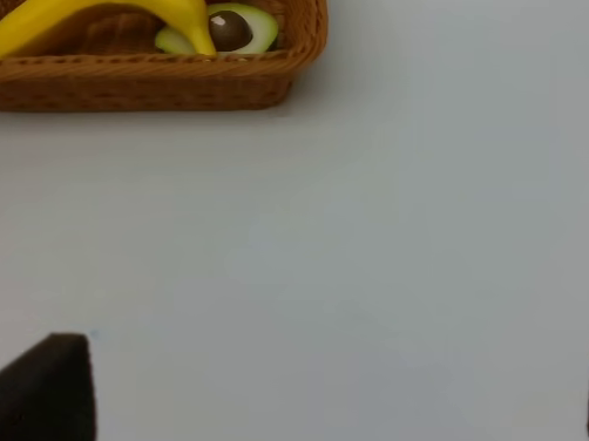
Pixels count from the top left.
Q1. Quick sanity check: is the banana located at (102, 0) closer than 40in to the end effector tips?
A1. yes

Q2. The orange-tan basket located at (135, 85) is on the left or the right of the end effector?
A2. left

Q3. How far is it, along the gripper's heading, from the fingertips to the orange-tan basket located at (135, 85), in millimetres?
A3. 369mm

